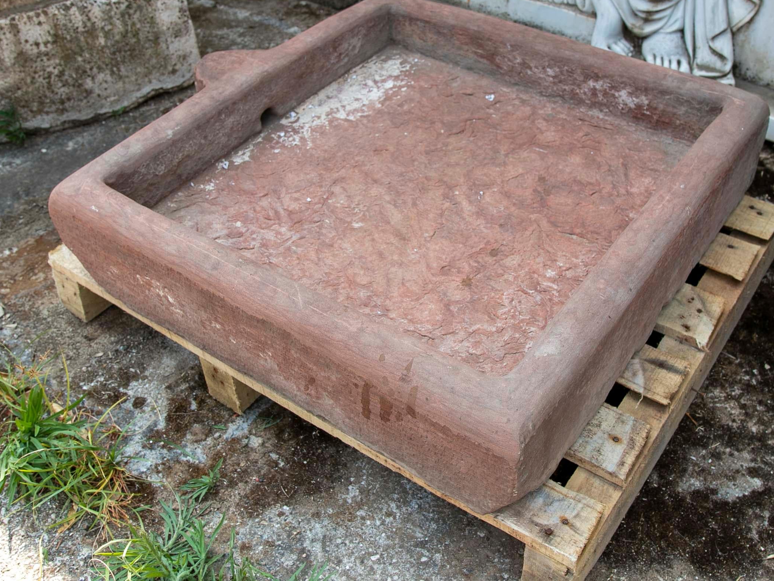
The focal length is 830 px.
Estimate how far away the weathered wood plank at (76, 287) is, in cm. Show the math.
Opposite edges: (49, 252), (97, 316)
Real span ≈ 24.3 cm
Span in pixels = √((97 - 49)² + (316 - 252)²) = 80 px
Distance from the camera = focal length × real span / span in pixels = 830 × 24.3 / 80 = 252.1 cm
